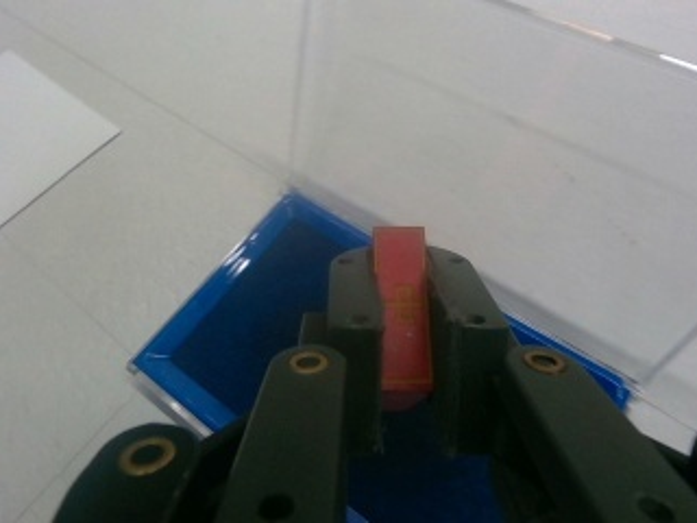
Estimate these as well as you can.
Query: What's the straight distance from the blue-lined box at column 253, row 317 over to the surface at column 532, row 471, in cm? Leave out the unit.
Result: 11.2
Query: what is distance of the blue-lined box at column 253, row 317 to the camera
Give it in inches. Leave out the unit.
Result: 6.2
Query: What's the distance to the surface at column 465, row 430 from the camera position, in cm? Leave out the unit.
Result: 7.7
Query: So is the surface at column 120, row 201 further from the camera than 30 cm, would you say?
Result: No
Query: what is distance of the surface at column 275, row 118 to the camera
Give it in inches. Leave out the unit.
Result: 8.8
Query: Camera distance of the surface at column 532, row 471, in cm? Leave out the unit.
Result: 6.2
